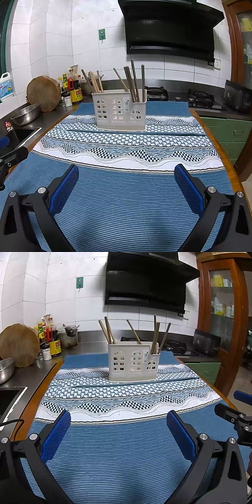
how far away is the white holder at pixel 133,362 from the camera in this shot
421 mm

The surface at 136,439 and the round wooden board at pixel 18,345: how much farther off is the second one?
256 mm

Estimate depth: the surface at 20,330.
473 mm

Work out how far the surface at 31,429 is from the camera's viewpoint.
224 mm

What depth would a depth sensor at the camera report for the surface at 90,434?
252 mm

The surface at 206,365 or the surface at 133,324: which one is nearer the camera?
The surface at 206,365

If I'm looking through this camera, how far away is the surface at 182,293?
982 mm

